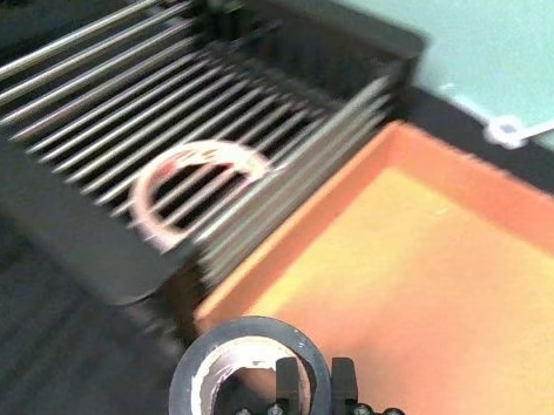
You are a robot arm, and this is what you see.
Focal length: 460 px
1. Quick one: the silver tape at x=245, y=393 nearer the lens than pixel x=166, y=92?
Yes
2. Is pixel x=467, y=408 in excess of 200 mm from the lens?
Yes
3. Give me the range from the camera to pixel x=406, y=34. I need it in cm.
In this image, the depth of pixel x=406, y=34 is roughly 31.7 cm.
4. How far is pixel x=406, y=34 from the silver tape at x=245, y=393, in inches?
From pixel x=406, y=34 to the silver tape at x=245, y=393 it is 10.0 in.
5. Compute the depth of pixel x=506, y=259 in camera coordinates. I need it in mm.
Pixel x=506, y=259 appears at a camera distance of 299 mm.
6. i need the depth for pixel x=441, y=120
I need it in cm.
Measured from the camera, pixel x=441, y=120 is 39.8 cm away.
